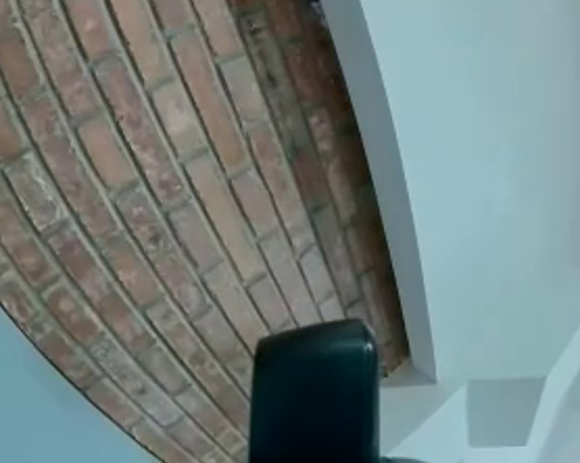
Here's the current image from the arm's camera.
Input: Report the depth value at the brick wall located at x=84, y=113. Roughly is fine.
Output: 426 millimeters
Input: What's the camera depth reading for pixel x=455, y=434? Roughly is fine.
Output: 730 millimeters
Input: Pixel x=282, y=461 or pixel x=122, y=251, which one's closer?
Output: pixel x=282, y=461
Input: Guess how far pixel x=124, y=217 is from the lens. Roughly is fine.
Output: 472 millimeters
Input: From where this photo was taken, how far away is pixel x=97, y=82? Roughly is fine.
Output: 426 millimeters
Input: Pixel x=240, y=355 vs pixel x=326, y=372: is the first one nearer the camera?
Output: no
